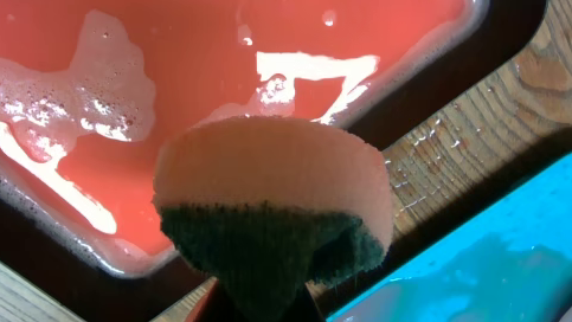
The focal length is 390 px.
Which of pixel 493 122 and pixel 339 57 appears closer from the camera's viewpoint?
pixel 339 57

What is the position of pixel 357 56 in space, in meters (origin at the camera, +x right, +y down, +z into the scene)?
(0.036, -0.054, 0.199)

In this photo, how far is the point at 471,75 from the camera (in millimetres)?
182

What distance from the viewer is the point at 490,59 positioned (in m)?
0.18

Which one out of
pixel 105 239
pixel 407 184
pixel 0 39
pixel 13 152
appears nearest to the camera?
pixel 0 39

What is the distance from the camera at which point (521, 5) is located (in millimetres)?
176

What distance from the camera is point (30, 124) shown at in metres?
0.18

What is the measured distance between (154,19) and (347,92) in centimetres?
10.4

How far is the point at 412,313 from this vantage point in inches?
11.43

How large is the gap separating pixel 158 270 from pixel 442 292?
0.653 ft

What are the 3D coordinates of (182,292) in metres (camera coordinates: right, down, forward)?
(-0.055, 0.070, 0.202)

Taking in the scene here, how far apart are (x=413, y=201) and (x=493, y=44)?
0.354ft

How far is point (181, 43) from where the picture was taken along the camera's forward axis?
0.18 metres

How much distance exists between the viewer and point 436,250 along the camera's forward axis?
270 millimetres

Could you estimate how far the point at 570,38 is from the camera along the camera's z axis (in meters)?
0.23

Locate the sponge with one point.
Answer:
(275,219)

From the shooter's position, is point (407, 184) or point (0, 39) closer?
point (0, 39)
